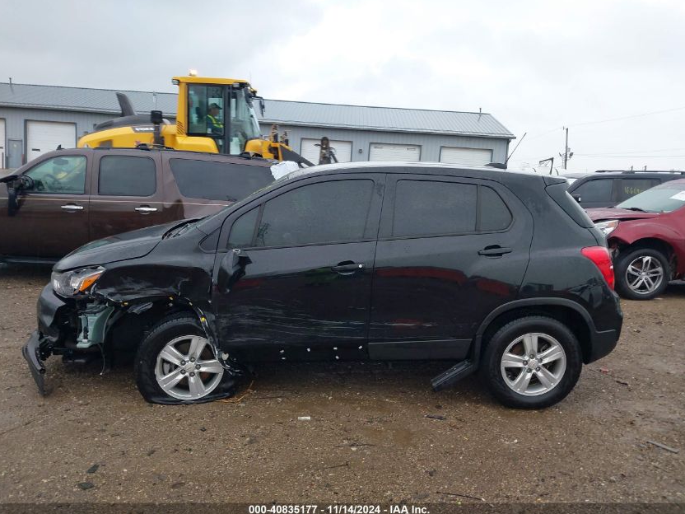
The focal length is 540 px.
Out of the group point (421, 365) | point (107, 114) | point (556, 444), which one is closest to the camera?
point (556, 444)

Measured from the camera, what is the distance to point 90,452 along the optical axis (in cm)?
335

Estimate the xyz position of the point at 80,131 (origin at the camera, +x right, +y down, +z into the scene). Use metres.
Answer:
(-13.70, -6.56, 28.36)

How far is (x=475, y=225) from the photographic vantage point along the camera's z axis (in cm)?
395

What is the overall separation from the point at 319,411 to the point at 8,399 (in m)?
2.32

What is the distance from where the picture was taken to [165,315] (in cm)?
402

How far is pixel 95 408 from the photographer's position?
392 centimetres

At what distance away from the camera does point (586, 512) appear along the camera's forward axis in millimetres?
2875

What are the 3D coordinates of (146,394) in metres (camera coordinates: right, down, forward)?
(-1.42, 0.99, 3.93)

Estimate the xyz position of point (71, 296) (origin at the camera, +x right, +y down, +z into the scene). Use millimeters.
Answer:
(-1970, 290, 3943)

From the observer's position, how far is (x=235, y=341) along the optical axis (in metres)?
3.86

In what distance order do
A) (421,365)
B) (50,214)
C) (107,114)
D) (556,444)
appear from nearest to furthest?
(556,444) < (421,365) < (50,214) < (107,114)

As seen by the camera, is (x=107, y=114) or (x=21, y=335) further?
(x=107, y=114)

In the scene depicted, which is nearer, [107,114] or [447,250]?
[447,250]

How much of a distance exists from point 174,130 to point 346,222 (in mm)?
6985

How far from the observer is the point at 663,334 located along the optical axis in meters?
6.04

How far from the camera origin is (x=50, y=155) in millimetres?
7471

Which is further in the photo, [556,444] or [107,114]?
[107,114]

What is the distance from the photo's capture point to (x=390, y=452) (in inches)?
135

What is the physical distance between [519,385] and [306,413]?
61.8 inches

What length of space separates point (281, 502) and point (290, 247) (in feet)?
5.53

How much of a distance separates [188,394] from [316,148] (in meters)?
26.8

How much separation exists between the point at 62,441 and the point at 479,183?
3.34m
